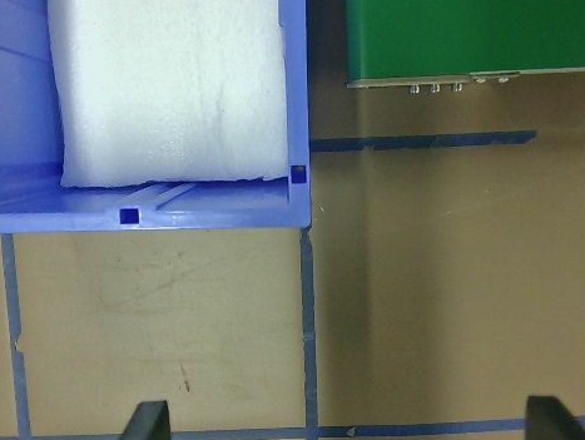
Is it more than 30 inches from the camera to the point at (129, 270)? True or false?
false
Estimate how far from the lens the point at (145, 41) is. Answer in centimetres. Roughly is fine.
Maybe 41 centimetres.
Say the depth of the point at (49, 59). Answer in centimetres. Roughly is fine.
The depth is 42 centimetres.
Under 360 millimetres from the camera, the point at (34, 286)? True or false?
false
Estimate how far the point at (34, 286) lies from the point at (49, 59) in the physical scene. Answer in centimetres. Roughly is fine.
About 18 centimetres, straight-line.
